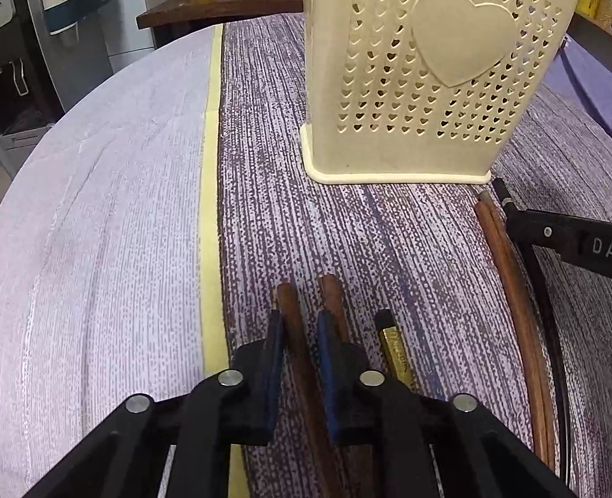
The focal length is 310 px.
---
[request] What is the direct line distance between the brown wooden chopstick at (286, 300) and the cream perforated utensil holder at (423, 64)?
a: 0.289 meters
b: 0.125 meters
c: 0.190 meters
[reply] b
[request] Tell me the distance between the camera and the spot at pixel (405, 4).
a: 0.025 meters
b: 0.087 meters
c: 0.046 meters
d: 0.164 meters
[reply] b
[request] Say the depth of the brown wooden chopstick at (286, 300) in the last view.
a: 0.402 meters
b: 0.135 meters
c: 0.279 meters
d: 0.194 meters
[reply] b
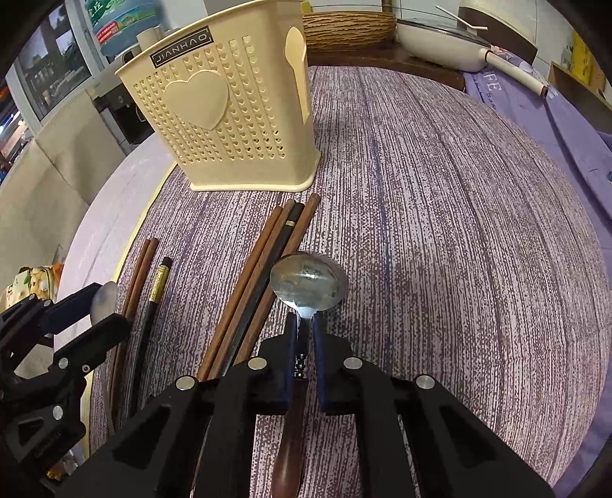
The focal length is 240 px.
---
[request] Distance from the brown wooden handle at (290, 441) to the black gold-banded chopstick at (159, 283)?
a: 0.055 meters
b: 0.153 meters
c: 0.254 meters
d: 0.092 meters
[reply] b
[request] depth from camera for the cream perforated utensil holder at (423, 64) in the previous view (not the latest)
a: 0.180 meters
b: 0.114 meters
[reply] b
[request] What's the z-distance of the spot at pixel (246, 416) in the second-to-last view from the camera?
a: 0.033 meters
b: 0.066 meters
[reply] b
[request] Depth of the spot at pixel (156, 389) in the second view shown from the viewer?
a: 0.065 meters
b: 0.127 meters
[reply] b
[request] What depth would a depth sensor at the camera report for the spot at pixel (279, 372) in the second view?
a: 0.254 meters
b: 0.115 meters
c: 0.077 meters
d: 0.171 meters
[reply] c
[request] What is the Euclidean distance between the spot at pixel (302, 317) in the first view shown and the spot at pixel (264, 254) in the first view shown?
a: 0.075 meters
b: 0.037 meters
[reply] b
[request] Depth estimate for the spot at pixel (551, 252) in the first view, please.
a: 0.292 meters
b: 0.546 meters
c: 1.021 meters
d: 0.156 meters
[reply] d
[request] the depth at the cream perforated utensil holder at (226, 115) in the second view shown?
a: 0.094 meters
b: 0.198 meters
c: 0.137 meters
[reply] c
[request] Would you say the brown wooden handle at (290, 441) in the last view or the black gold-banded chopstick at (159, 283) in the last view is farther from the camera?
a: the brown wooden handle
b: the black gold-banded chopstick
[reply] b
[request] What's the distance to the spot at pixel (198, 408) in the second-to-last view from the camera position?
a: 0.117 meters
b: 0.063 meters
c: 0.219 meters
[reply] b
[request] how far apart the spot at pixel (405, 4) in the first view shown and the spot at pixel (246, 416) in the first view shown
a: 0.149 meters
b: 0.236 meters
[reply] a
